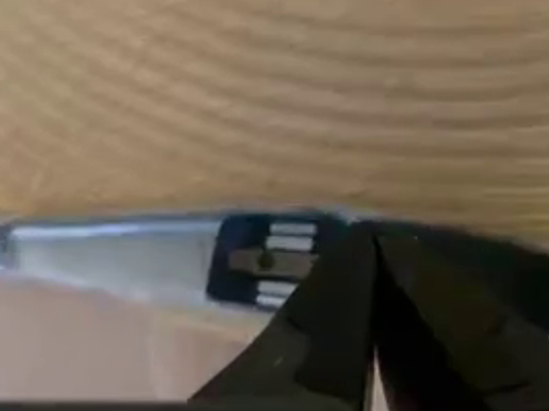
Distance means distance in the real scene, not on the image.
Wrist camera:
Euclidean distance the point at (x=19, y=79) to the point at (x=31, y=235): 3.2 cm
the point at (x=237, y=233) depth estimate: 12.7 cm
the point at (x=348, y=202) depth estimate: 12.2 cm
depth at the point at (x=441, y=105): 11.6 cm
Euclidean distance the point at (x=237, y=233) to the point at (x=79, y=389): 5.0 cm
